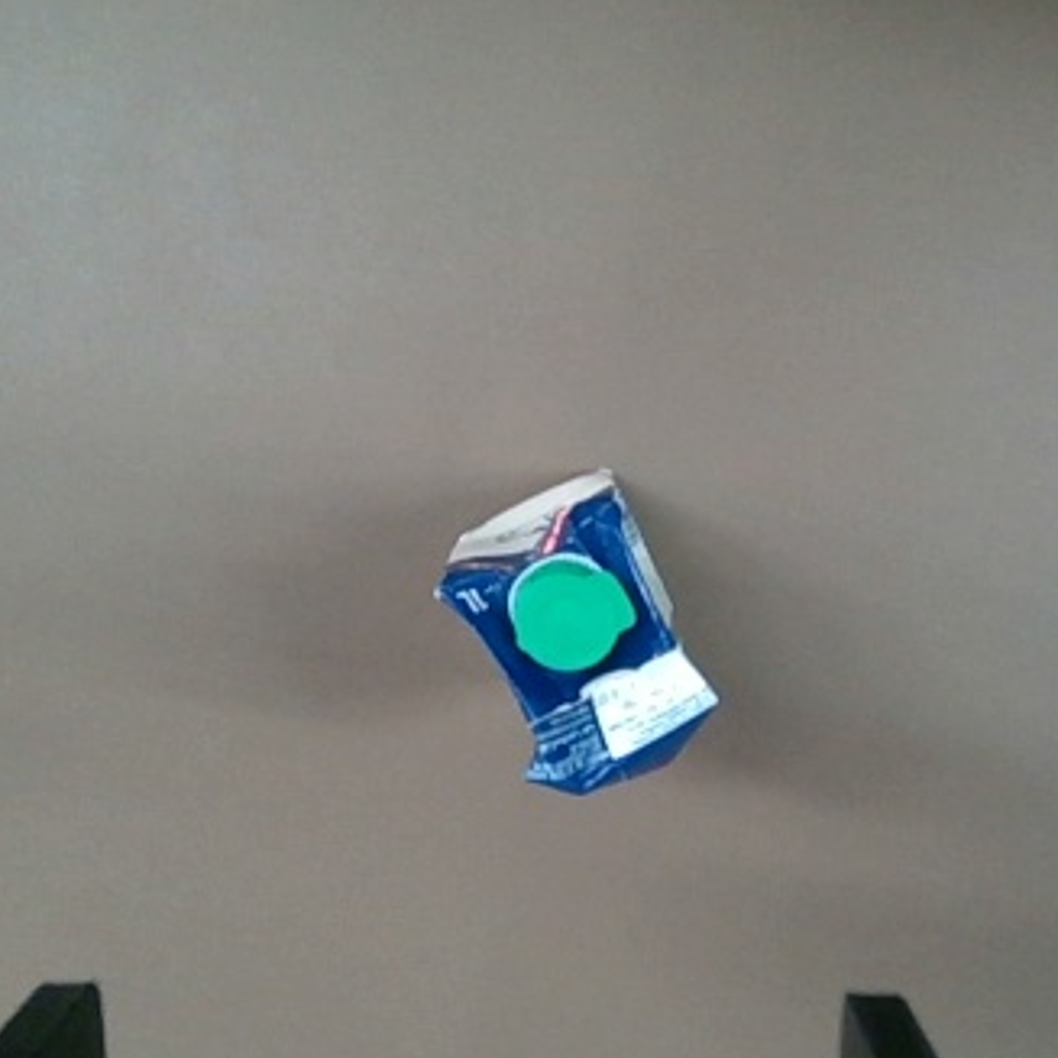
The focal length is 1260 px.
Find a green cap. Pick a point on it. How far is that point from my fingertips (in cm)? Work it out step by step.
Where the fingertips would meet: at (485, 1023), depth ≈ 16.4 cm
Green cap: at (571, 609), depth ≈ 37.2 cm
Ahead = object depth - fingertip depth = 37.2 - 16.4 = 20.8 cm
Right of the fingertips ≈ 1.2 cm
Down from the fingertips ≈ -4.7 cm
Straight-line distance = sqrt(ahead^2 + right^2 + down^2) = sqrt(20.8^2 + 1.2^2 + (-4.7)^2) = 21.4 cm
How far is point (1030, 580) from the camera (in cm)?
56.0
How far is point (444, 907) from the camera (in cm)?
58.5
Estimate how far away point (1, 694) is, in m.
0.578
